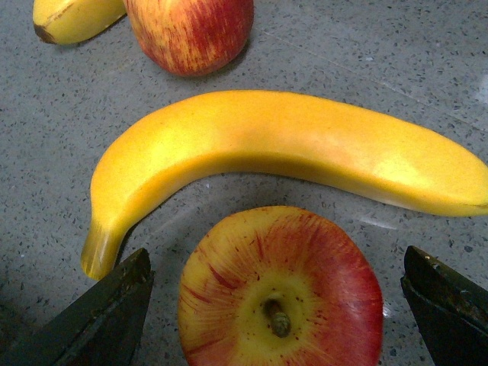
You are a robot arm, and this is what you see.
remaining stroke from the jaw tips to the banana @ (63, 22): 15 cm
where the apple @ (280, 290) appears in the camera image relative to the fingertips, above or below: Below
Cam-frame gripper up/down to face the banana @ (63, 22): Up
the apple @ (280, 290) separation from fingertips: 2 cm
